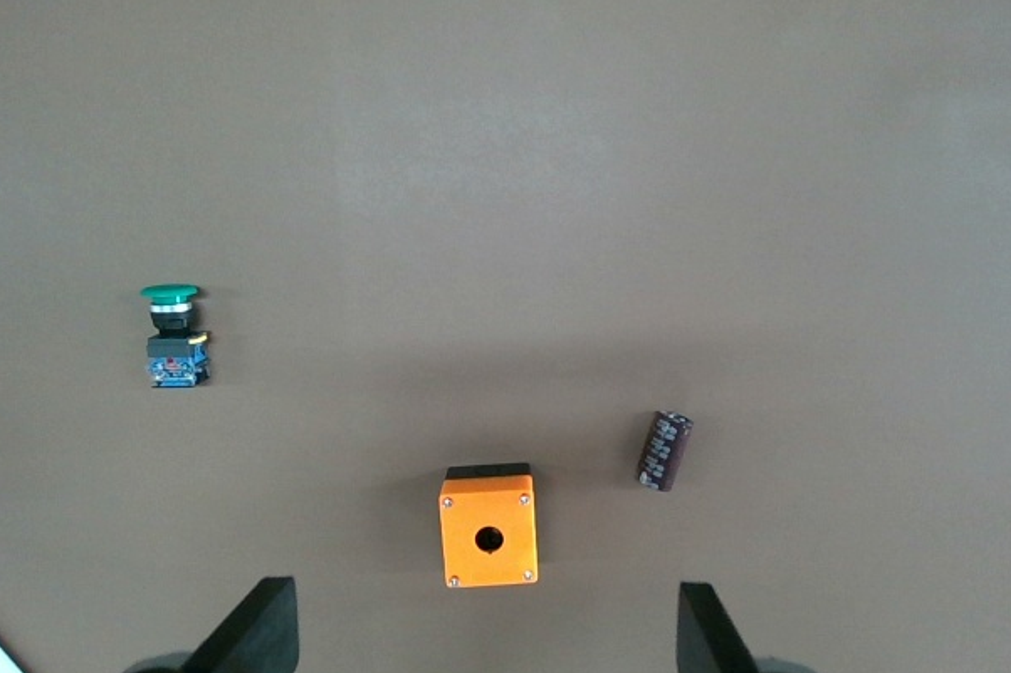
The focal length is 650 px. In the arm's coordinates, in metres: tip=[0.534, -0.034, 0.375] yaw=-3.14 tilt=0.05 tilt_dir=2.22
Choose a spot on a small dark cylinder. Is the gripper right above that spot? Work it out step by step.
Small dark cylinder: pixel (665, 450)
Going straight down, the gripper lands at: (505, 363)
Error right in the image ~ 0.130 m
Error up in the image ~ -0.071 m
Image right, in the arm's axes = (cos(yaw), sin(yaw)) = (cos(-3.14), sin(-3.14)) = (-1.000, -0.002)
Image up, in the arm's axes = (-sin(yaw), cos(yaw)) = (0.002, -1.000)
Move = error right * image right + error up * image up = 0.130 * (-1.000, -0.002) + (-0.071) * (0.002, -1.000) = (-0.130, 0.071) m
Target = tip + move = (0.534, -0.034) + (-0.130, 0.071) = (0.404, 0.037) m
Length of the move = sqrt((-0.130)**2 + 0.071**2) = 0.148 m
Lined up (within 0.02 m)? 0.148 >= 0.02, so no
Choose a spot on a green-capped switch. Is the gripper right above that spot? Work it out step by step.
Green-capped switch: pixel (170, 334)
Going straight down, the gripper lands at: (505, 363)
Error right in the image ~ -0.257 m
Error up in the image ~ 0.030 m
Image right, in the arm's axes = (cos(yaw), sin(yaw)) = (cos(-3.14), sin(-3.14)) = (-1.000, -0.002)
Image up, in the arm's axes = (-sin(yaw), cos(yaw)) = (0.002, -1.000)
Move = error right * image right + error up * image up = -0.257 * (-1.000, -0.002) + 0.030 * (0.002, -1.000) = (0.257, -0.029) m
Target = tip + move = (0.534, -0.034) + (0.257, -0.029) = (0.791, -0.063) m
Length of the move = sqrt(0.257**2 + (-0.029)**2) = 0.259 m
Lined up (within 0.02 m)? 0.259 >= 0.02, so no
